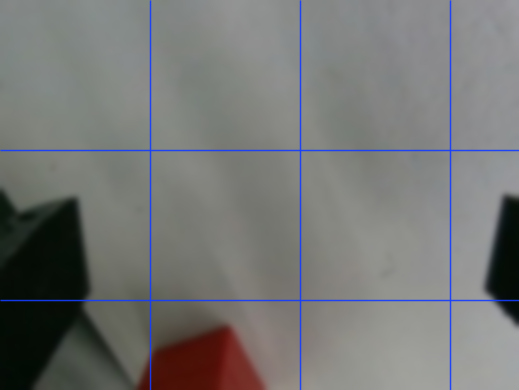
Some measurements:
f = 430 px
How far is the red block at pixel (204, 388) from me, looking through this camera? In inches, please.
4.9
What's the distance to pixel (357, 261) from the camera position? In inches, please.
5.6
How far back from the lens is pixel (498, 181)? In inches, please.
5.3
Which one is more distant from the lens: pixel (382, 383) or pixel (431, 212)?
pixel (382, 383)
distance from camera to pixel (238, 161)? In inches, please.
5.2
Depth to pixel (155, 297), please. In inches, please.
5.8
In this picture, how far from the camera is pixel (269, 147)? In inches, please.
5.2
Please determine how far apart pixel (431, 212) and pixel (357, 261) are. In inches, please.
1.1
